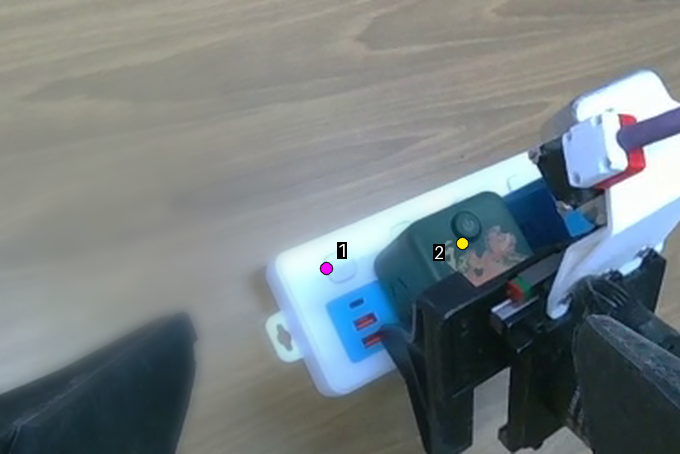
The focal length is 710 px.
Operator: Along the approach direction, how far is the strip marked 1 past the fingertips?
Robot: Around 14.0 centimetres.
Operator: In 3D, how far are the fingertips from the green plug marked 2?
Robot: Around 18.2 centimetres.
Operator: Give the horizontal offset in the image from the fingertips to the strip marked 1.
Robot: Left 3.8 centimetres.
